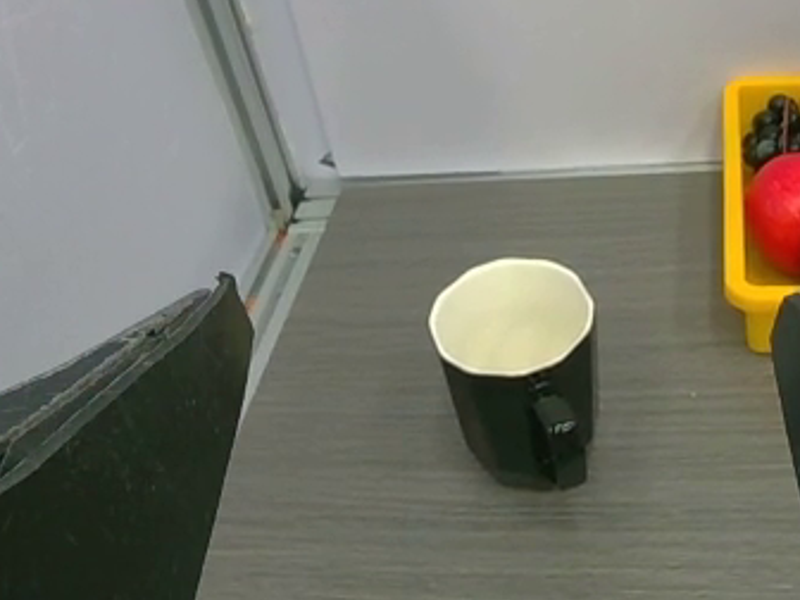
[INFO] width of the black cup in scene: 75 mm.
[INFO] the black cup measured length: 119 mm.
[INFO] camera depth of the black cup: 512 mm.
